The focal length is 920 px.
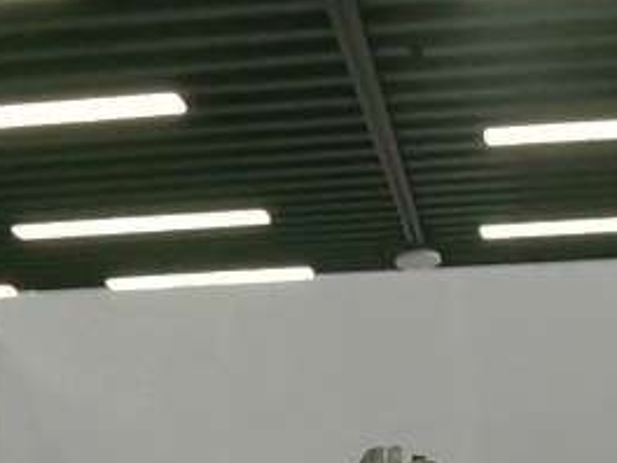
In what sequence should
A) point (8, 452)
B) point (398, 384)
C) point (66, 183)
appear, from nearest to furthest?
point (398, 384), point (8, 452), point (66, 183)

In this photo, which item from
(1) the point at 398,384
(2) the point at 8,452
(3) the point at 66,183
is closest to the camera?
(1) the point at 398,384

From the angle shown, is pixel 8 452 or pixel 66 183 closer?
pixel 8 452

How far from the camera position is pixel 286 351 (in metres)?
0.74

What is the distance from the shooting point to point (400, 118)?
2.24 metres

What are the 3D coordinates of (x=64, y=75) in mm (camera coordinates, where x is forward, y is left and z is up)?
(2148, 528, 331)

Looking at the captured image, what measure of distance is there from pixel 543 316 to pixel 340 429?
0.18 m

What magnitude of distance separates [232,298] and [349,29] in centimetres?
122.9

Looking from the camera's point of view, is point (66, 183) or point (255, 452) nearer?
point (255, 452)

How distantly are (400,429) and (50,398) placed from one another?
0.29m

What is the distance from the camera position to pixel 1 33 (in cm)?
202.1

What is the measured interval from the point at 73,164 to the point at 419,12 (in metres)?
1.07

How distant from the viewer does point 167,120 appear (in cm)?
225.9

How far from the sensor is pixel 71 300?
791mm

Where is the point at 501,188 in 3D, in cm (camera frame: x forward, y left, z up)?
(252.3, -53.2, 11.7)

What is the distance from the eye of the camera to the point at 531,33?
1.88m

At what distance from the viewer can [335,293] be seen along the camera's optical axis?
74.6cm

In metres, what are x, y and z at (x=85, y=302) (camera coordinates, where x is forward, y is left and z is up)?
(0.789, 0.184, -0.061)

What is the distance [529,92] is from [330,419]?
151.4 cm

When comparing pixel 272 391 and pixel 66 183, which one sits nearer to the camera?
pixel 272 391

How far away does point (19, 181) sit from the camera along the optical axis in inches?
102.68

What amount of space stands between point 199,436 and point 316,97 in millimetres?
1483

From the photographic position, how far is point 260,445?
0.72 m
